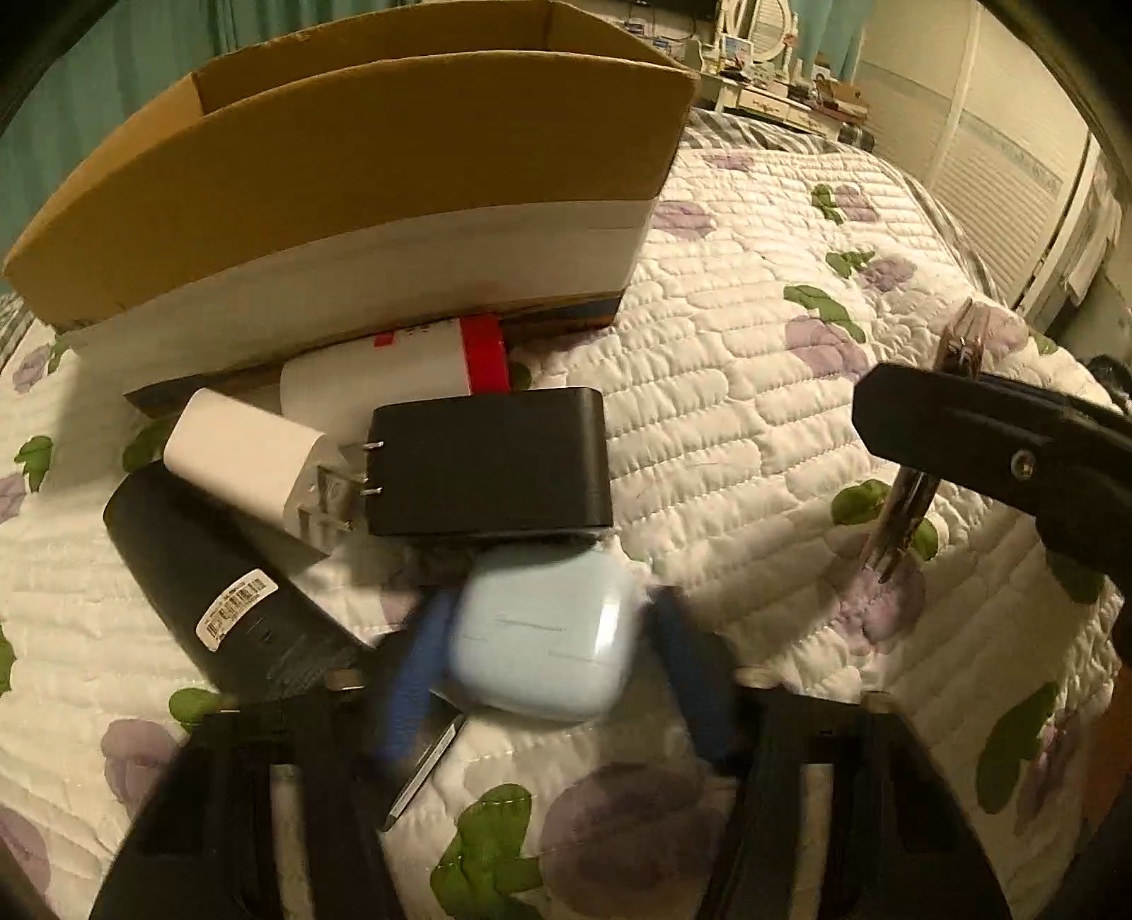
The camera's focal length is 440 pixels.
If a scanner swept across the photo starting from its left edge, which would it reach first, the red cap near column 484, row 355 or the white plug charger? the white plug charger
Reading the picture like a line of English text, which of the black tube or the red cap near column 484, row 355 would you reach first? the black tube
Which half of the picture would contain the black tube, left or right, after a flip that keeps the left and right edges where they are? left
